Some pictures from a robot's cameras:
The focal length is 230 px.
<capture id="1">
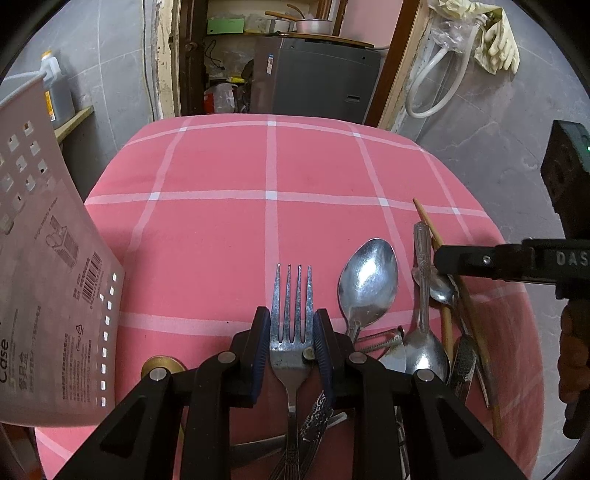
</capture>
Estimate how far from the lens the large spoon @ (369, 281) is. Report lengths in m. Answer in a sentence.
In this image, the depth of the large spoon @ (369, 281) is roughly 0.132 m.

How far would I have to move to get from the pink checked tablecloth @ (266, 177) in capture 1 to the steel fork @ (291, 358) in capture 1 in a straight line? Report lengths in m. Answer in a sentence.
A string stretched from the pink checked tablecloth @ (266, 177) in capture 1 to the steel fork @ (291, 358) in capture 1 would measure 0.143 m.

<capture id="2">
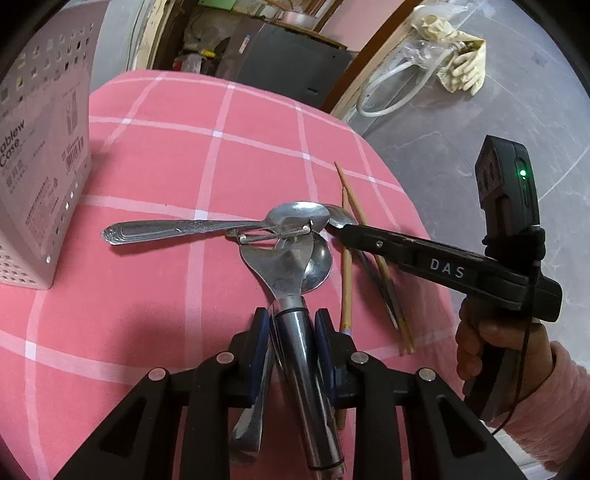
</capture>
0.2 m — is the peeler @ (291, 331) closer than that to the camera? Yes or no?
Yes.

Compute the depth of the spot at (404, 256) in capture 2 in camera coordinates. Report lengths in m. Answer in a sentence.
The picture puts the spot at (404, 256) in capture 2 at a depth of 0.132 m.

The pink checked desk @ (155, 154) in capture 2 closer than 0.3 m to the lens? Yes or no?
Yes.

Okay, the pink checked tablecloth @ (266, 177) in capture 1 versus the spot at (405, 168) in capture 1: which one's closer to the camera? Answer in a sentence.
Measured from the camera, the closer of the pink checked tablecloth @ (266, 177) in capture 1 and the spot at (405, 168) in capture 1 is the pink checked tablecloth @ (266, 177) in capture 1.

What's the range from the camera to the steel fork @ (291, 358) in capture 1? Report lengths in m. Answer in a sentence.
In camera coordinates, the steel fork @ (291, 358) in capture 1 has a depth of 0.114 m.

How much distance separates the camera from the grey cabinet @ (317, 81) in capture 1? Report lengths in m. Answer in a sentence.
Looking through the camera, the grey cabinet @ (317, 81) in capture 1 is about 0.763 m away.

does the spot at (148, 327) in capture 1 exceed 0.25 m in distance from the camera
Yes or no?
No.

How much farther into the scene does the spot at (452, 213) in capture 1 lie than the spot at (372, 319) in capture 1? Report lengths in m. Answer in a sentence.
The depth of the spot at (452, 213) in capture 1 exceeds that of the spot at (372, 319) in capture 1 by 0.073 m.

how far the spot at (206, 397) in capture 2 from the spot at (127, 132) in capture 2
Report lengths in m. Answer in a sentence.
The distance from the spot at (206, 397) in capture 2 to the spot at (127, 132) in capture 2 is 0.221 m.

